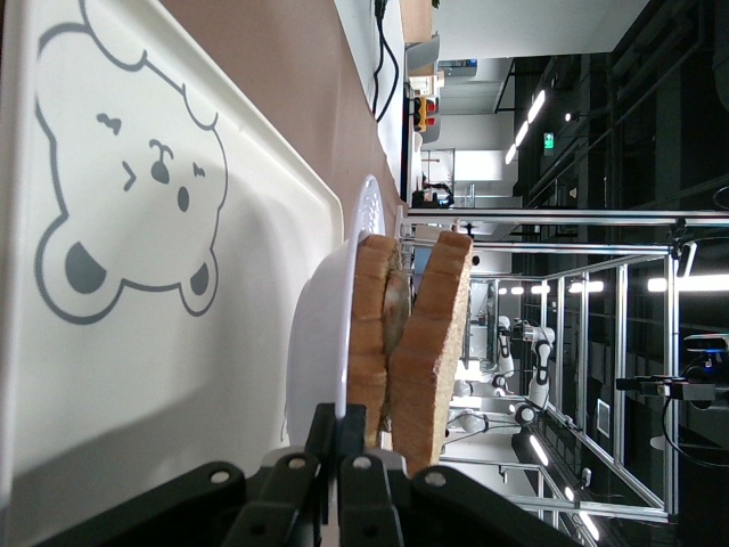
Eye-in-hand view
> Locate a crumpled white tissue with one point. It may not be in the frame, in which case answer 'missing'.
missing
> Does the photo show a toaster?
No.
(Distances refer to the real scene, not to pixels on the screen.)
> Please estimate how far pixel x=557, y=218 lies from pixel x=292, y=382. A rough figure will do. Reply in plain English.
In the real scene, pixel x=557, y=218 and pixel x=292, y=382 are separated by 134 cm, point to point.
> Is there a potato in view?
No.
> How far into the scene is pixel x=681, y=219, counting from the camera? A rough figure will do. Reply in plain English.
The distance between the camera and pixel x=681, y=219 comes out to 130 cm.
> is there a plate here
Yes.
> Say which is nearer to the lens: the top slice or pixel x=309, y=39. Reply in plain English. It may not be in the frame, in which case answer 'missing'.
Looking at the top slice and pixel x=309, y=39, the camera sits closer to the top slice.
